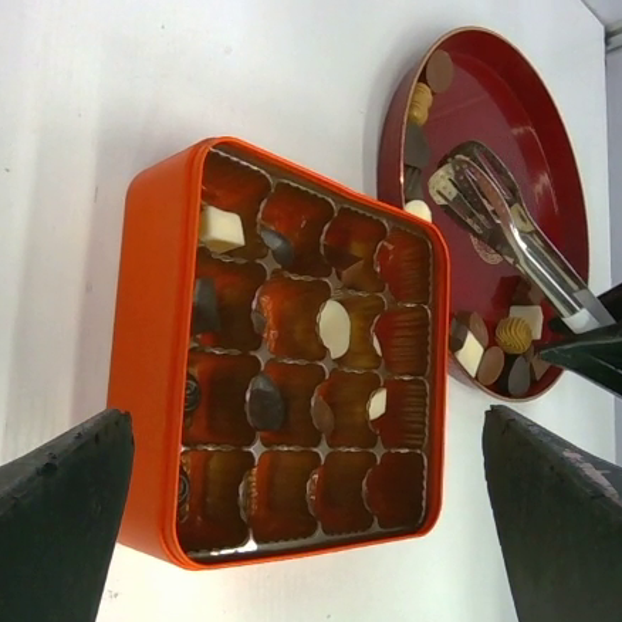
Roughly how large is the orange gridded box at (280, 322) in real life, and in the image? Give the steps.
True span ≈ 18.4 cm
Opposite edges: (270, 559), (287, 161)
Span in the image = √((287 − 270)² + (559 − 161)²) = 398 px
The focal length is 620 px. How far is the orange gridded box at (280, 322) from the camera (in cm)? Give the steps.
Distance = focal length × true span ÷ span in the image = 620 × 18.4 ÷ 398 = 28.7 cm
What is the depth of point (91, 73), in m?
0.282
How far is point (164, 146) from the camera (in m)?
0.307
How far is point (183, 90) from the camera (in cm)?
31.7
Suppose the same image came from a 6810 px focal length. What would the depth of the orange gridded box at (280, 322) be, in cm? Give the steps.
Distance = focal length × true span ÷ span in the image = 6810 × 18.4 ÷ 398 = 314.8 cm
